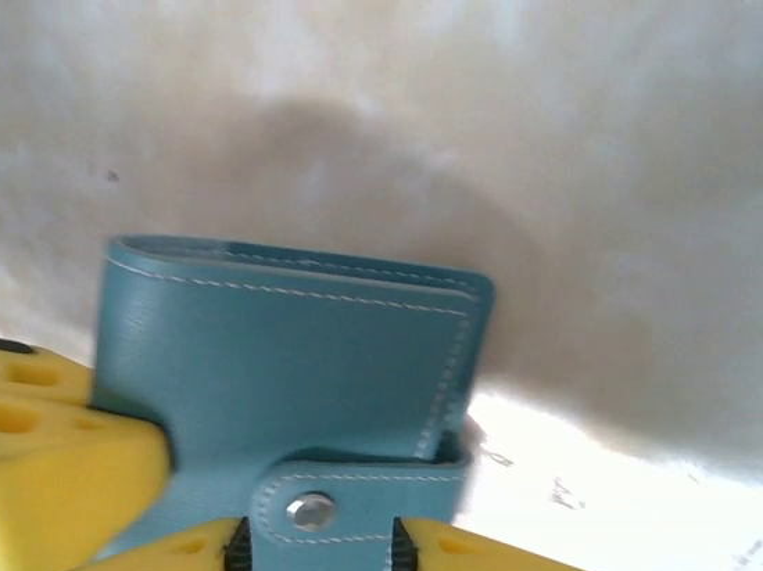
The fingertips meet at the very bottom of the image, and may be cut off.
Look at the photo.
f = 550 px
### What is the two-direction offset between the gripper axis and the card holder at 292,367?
Shift 0.006 meters left and 0.020 meters up.

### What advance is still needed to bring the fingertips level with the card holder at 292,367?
Estimated 0.027 meters.

